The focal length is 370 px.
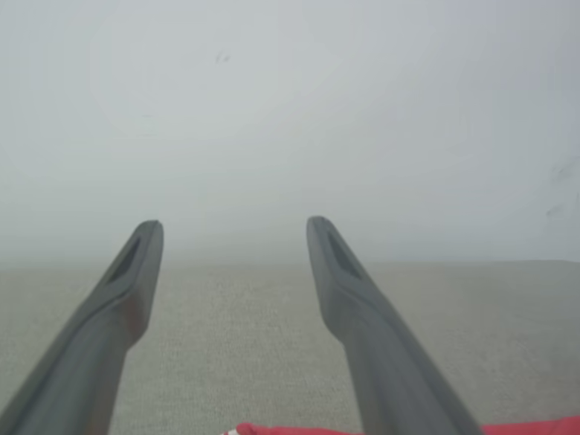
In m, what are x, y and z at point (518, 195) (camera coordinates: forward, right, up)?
(0.801, 0.478, 0.047)

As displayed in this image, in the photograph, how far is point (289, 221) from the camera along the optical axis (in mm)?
673

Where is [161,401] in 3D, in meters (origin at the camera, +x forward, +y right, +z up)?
(0.283, -0.101, -0.145)

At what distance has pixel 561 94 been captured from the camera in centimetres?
71.3

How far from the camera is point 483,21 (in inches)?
23.85

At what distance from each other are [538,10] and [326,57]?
0.384m

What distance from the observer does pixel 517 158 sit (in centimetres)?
75.3

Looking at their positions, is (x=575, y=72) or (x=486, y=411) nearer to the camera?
(x=486, y=411)

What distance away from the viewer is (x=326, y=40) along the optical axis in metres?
0.549

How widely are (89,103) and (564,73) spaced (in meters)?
0.829

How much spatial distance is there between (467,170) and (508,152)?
9.0 cm

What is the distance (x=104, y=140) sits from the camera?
1.714 feet

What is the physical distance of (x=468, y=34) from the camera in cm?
60.8

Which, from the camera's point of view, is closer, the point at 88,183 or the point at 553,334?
the point at 553,334

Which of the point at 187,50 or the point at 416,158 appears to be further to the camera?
the point at 416,158

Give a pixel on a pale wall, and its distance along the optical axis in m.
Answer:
[254,81], 0.547 m

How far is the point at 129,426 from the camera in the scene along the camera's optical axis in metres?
0.261

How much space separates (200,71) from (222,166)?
0.495 feet
